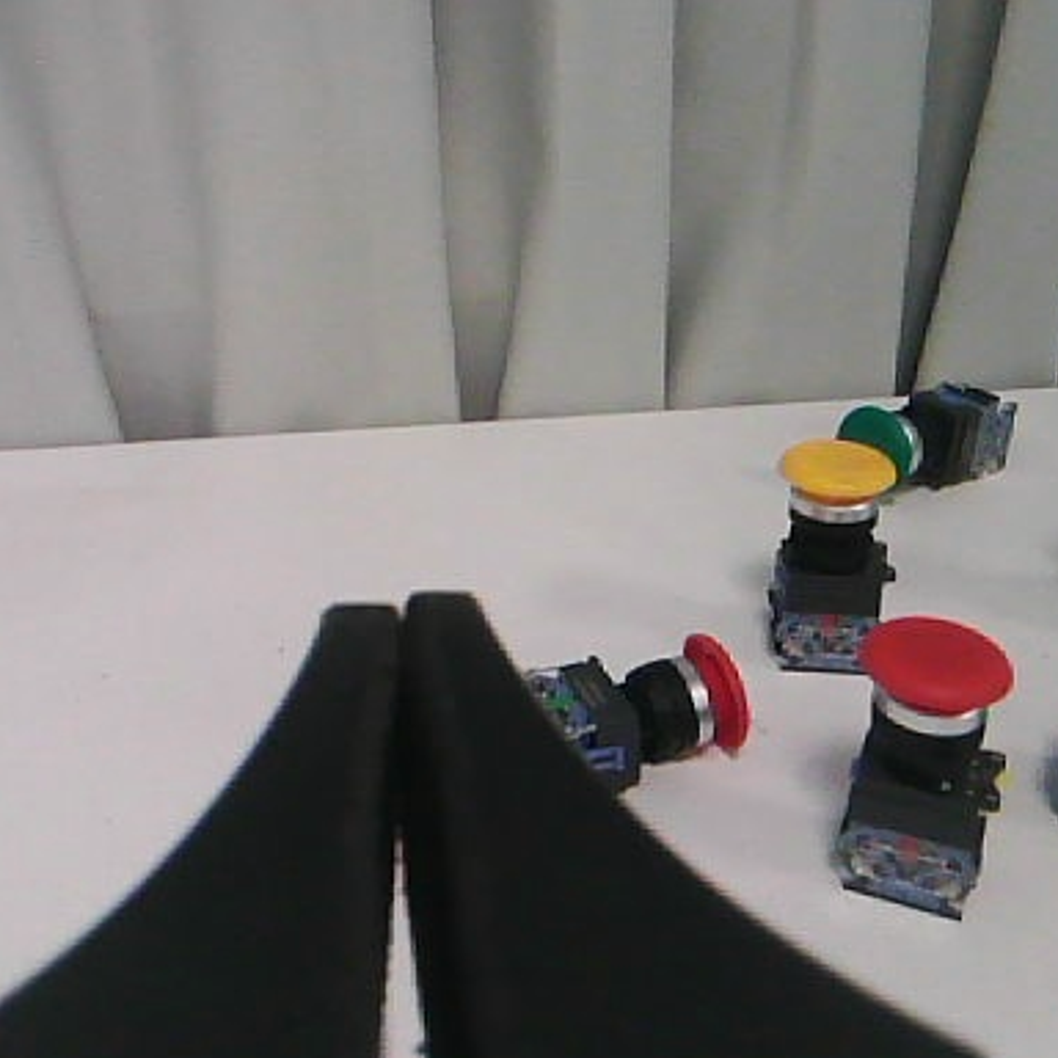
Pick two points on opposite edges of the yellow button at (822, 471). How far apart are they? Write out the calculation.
Real span ≈ 3.8 cm
Endpoints: (781, 471), (896, 471)
Apparent span = 896 - 781 = 115 px
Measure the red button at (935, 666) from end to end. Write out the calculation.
Real span ≈ 3.7 cm
Endpoints: (863, 666), (1009, 666)
Apparent span = 1009 - 863 = 146 px
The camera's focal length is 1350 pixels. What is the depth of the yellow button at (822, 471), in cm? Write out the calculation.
Distance = focal length × real span / apparent span = 1350 × 3.8 / 115 = 44.6 cm
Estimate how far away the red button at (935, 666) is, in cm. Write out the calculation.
Distance = focal length × real span / apparent span = 1350 × 3.7 / 146 = 34.2 cm
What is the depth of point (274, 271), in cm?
63.0
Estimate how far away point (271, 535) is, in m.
0.574
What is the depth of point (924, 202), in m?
0.646
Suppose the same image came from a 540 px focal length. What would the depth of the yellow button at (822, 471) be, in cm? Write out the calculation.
Distance = focal length × real span / apparent span = 540 × 3.8 / 115 = 17.8 cm
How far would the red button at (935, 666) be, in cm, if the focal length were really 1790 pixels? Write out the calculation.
Distance = focal length × real span / apparent span = 1790 × 3.7 / 146 = 45.4 cm
